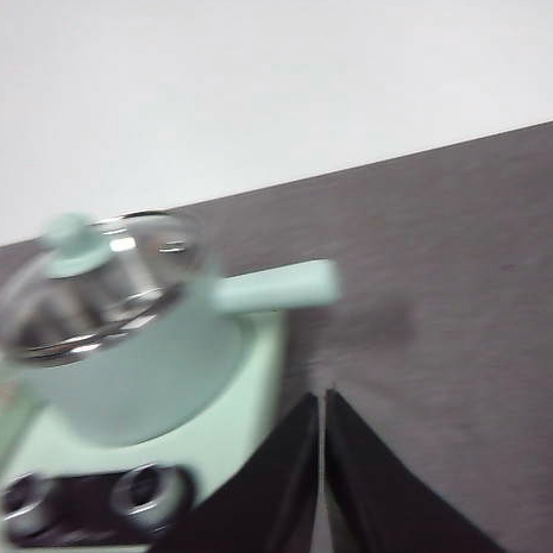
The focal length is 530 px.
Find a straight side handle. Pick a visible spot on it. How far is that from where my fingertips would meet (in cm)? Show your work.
Where the fingertips would meet: at (323, 410), depth ≈ 12.3 cm
Straight side handle: at (281, 286), depth ≈ 35.1 cm
Forward = object depth - fingertip depth = 35.1 - 12.3 = 22.8 cm
Right of the fingertips ≈ -2.6 cm
Down from the fingertips ≈ -2.7 cm
Straight-line distance = √(forward² + right² + down²) = √(22.8² + (-2.6)² + (-2.7)²) = 23.1 cm
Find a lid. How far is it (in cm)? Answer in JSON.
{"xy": [108, 277], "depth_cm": 36.1}
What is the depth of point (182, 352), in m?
0.342
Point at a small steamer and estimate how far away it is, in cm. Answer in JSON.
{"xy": [143, 368], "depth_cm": 33.0}
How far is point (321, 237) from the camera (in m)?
0.619
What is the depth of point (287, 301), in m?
0.352
